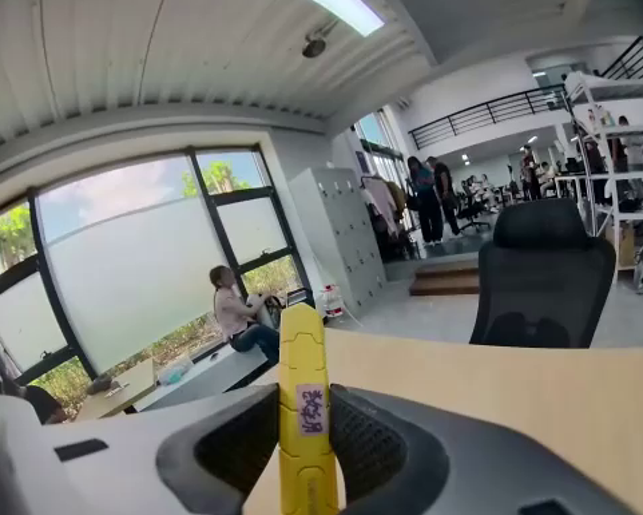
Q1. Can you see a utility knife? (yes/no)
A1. Yes.

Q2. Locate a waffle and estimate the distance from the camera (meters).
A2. Can't see any waffle.

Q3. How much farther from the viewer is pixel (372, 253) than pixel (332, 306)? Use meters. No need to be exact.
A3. 0.3

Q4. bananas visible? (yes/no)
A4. No.

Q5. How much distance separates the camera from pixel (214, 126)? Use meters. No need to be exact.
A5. 1.7

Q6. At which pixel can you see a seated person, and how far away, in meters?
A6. (238, 311), 1.5 metres

